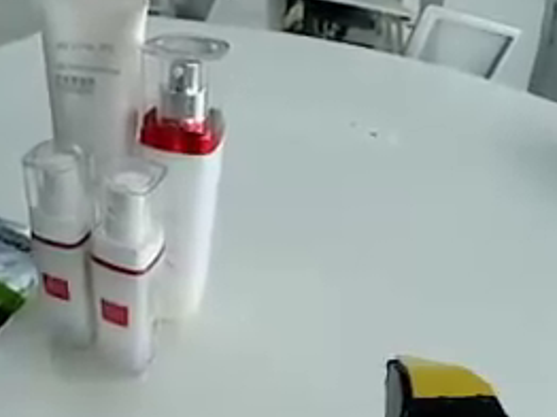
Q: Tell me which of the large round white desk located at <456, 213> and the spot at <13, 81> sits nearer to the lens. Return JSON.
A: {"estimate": "large round white desk located at <456, 213>"}
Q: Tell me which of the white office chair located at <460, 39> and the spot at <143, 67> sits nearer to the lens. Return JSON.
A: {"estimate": "spot at <143, 67>"}
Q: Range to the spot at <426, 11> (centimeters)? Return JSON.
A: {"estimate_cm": 104.7}
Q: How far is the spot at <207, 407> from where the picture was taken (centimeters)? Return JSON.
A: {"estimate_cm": 22.5}
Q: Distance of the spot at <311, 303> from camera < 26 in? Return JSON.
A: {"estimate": true}
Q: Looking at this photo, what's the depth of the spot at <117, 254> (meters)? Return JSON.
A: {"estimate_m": 0.183}
